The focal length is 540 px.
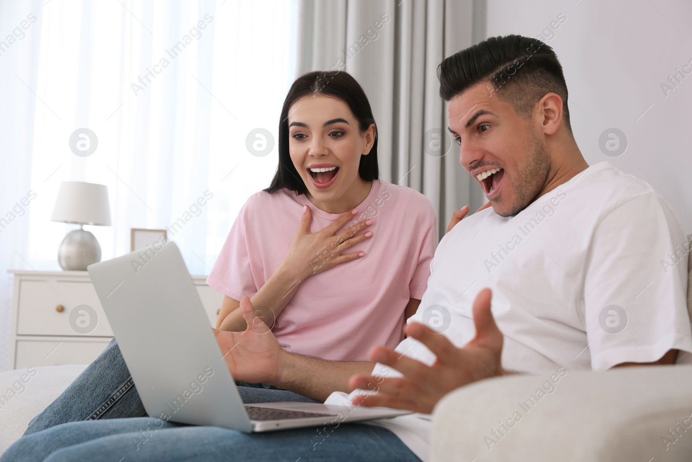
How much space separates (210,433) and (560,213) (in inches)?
24.8

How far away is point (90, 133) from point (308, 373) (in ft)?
6.68

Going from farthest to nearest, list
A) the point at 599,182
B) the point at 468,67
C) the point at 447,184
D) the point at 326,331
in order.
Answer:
the point at 447,184, the point at 326,331, the point at 468,67, the point at 599,182

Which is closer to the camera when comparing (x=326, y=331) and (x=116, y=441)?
(x=116, y=441)

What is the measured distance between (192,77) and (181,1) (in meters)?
0.39

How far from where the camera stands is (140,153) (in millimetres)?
2695

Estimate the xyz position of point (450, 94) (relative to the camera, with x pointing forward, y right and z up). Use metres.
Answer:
(1.14, 0.22, 0.29)

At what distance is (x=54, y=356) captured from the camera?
85.8 inches

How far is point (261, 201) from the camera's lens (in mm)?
1524

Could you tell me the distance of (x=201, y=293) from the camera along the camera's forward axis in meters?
2.25

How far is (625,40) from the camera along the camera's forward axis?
132 centimetres

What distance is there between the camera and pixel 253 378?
3.78ft

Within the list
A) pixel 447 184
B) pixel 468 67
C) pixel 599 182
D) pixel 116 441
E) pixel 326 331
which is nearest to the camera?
pixel 116 441

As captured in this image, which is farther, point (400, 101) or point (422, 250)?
point (400, 101)

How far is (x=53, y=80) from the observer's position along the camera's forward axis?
106 inches

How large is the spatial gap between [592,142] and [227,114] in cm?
185

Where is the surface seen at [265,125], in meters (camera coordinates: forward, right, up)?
(2.80, -0.42, 0.54)

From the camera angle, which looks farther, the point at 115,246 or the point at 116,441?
the point at 115,246

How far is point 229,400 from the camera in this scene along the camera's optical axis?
64 cm

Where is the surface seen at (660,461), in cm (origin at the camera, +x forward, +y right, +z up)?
(50, 29, -21)

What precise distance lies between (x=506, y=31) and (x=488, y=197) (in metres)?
1.35

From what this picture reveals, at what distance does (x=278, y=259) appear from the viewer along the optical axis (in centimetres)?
148

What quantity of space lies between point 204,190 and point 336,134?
56.8 inches
